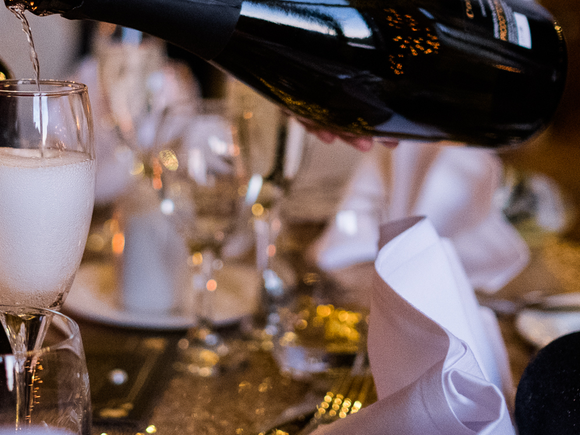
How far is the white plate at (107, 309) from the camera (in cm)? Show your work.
Edges: (66, 297), (256, 296)
Physical size ≈ 20.4 cm
Apparent size = sqrt((256 - 66)^2 + (297 - 296)^2) = 190 px
Focal length ≈ 910 px
Distance = focal length * physical size / apparent size = 910 * 20.4 / 190 = 97.7 cm
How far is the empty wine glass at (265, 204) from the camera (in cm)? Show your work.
Edges: (240, 81), (266, 340)
Physical size ≈ 25.0 cm
Apparent size = sqrt((266 - 240)^2 + (340 - 81)^2) = 260 px
Distance = focal length * physical size / apparent size = 910 * 25.0 / 260 = 87.5 cm
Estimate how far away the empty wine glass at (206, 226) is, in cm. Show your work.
Edges: (197, 103), (230, 368)
Physical size ≈ 24.9 cm
Apparent size = sqrt((230 - 197)^2 + (368 - 103)^2) = 267 px
Distance = focal length * physical size / apparent size = 910 * 24.9 / 267 = 84.9 cm
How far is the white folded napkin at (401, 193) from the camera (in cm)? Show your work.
Edges: (323, 232), (529, 258)
Physical size ≈ 23.8 cm
Apparent size = sqrt((529 - 323)^2 + (258 - 232)^2) = 208 px
Distance = focal length * physical size / apparent size = 910 * 23.8 / 208 = 104.1 cm
